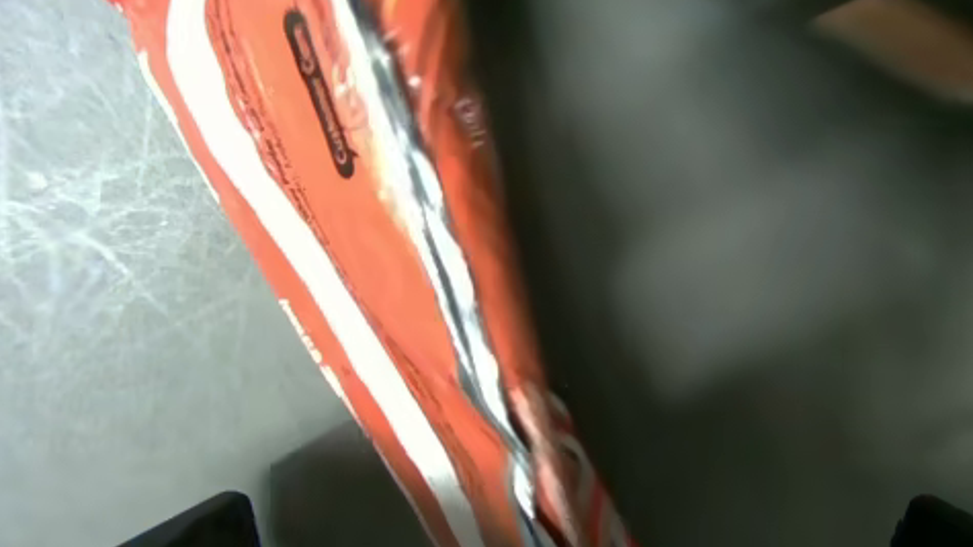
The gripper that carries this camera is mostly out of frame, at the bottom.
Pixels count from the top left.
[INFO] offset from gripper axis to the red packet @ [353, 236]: 3 centimetres left, then 4 centimetres up
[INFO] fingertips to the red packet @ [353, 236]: 5 centimetres
